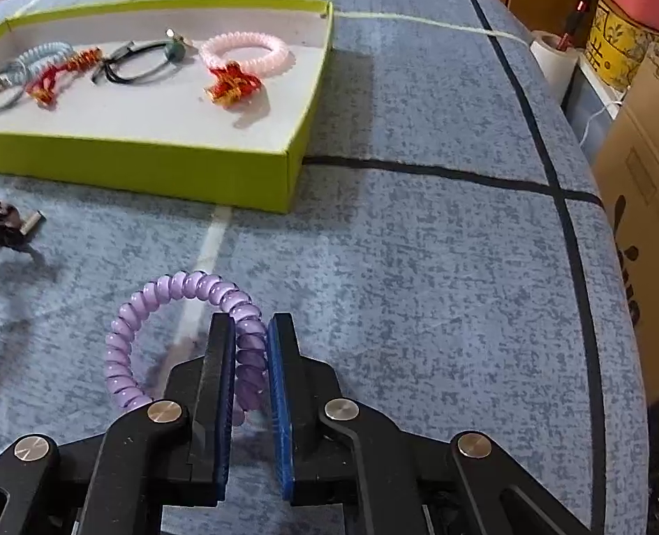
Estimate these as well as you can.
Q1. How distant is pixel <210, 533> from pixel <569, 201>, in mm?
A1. My estimate is 203 mm.

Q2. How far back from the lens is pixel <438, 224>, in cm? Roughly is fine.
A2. Around 18 cm.

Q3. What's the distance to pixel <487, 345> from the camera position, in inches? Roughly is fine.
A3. It's roughly 6 in from the lens.

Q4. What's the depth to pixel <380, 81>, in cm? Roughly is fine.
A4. 23 cm from the camera.

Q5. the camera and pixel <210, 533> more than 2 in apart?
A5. yes

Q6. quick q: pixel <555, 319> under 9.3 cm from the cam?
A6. no

